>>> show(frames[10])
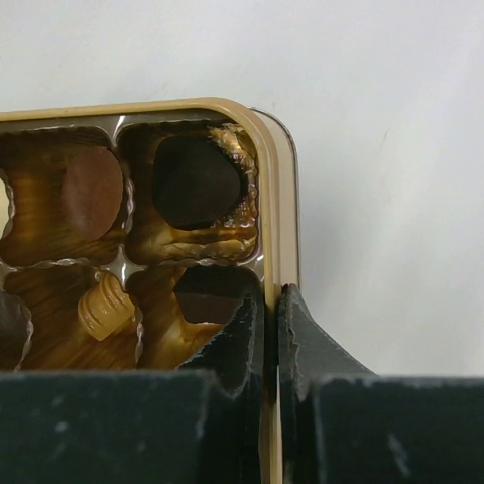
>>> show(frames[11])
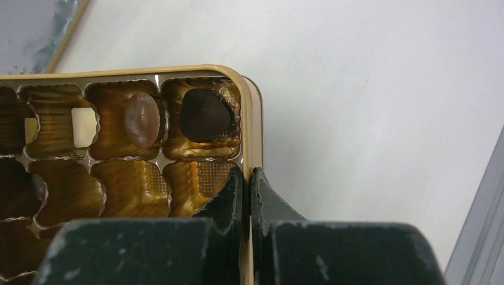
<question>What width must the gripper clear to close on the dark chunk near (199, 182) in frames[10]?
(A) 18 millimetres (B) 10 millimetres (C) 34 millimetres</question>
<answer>(C) 34 millimetres</answer>
